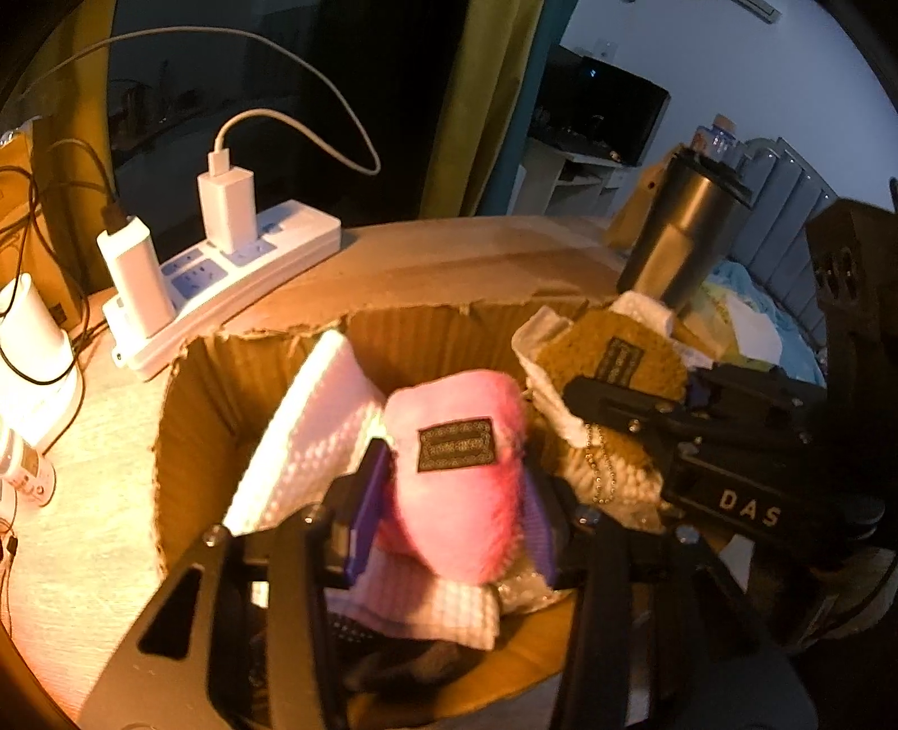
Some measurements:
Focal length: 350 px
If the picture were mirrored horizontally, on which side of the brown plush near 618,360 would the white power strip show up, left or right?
Right

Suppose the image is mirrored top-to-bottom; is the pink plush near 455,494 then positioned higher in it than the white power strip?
Yes

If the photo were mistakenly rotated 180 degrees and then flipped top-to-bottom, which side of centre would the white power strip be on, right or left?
Right

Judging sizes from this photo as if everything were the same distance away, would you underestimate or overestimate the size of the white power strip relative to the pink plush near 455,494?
Underestimate

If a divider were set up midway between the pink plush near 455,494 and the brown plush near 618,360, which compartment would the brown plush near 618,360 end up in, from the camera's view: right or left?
Right

